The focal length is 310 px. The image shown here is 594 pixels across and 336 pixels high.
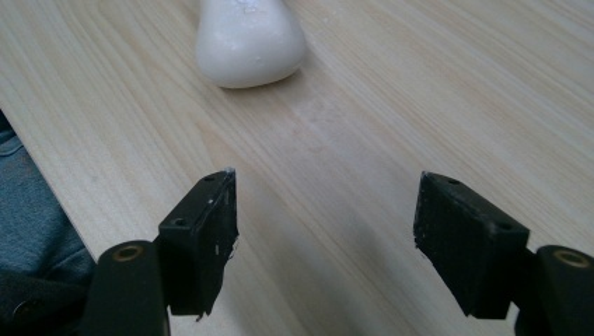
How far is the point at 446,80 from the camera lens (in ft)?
0.526

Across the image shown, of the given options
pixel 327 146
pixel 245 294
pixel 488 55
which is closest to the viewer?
pixel 245 294

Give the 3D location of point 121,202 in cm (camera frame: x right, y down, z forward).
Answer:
(-7.8, 1.5, 13.5)

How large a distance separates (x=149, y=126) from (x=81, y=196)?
43mm

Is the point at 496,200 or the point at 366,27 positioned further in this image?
the point at 366,27

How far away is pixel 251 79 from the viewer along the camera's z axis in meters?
0.137

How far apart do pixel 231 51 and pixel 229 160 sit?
0.159 feet

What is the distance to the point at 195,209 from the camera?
2.87 inches

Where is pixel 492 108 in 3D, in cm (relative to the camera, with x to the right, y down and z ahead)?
(10.0, -3.0, 15.5)

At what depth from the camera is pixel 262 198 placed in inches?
5.40

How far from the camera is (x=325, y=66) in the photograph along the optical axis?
0.163 m

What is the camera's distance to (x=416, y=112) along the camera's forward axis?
0.153 m

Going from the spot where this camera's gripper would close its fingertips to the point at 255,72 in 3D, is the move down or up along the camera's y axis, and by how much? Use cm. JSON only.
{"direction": "up", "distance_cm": 4.9}

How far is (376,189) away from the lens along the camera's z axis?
0.139 meters

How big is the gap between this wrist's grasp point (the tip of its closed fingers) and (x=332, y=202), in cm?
2.7

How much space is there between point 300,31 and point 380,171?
0.075 meters

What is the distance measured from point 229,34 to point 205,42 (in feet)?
0.039

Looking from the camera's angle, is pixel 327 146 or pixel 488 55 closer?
pixel 327 146

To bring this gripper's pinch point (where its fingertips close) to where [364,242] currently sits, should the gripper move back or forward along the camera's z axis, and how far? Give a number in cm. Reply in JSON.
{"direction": "forward", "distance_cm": 1.9}

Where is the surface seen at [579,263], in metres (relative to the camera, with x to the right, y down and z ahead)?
(0.056, 0.019, 0.060)

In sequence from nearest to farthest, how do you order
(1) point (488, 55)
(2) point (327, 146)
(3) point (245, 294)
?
(3) point (245, 294)
(2) point (327, 146)
(1) point (488, 55)

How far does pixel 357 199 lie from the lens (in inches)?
5.41

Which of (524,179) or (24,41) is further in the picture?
(24,41)

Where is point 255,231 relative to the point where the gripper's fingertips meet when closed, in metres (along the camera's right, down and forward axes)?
(-0.026, 0.021, 0.020)

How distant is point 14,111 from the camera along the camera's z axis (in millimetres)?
150

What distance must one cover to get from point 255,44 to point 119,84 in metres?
0.078

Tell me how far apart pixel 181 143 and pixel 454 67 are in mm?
148
